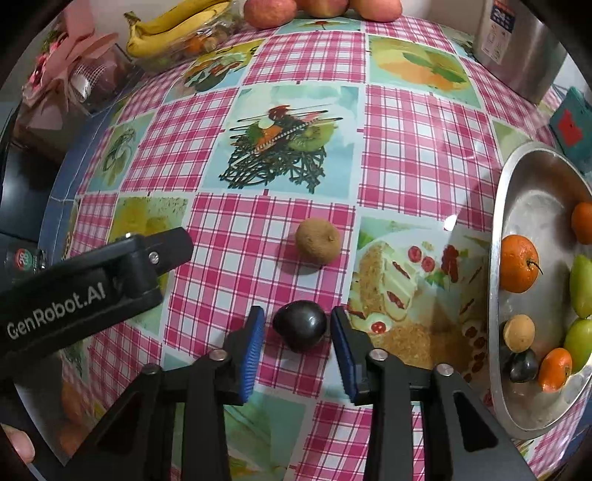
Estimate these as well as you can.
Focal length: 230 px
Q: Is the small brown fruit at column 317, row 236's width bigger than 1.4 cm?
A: Yep
